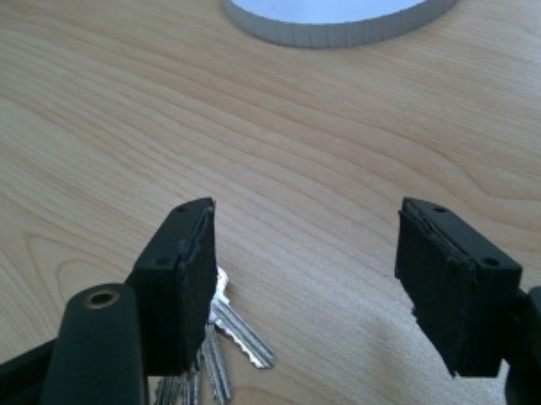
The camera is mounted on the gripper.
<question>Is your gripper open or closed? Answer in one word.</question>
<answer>Open</answer>
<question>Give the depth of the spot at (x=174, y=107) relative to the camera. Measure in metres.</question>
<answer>About 0.220 metres</answer>
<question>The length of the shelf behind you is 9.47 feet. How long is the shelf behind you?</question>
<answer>The shelf behind me is 9.47 feet long.</answer>
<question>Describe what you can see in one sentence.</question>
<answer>My two black gripper fingers are above a wood-grain surface with some metal keys by the left finger and a round, pale object with a ridged grey rim at the top.</answer>
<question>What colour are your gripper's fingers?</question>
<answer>My gripper's fingers are black.</answer>
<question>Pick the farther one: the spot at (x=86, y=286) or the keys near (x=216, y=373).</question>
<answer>The spot at (x=86, y=286)</answer>
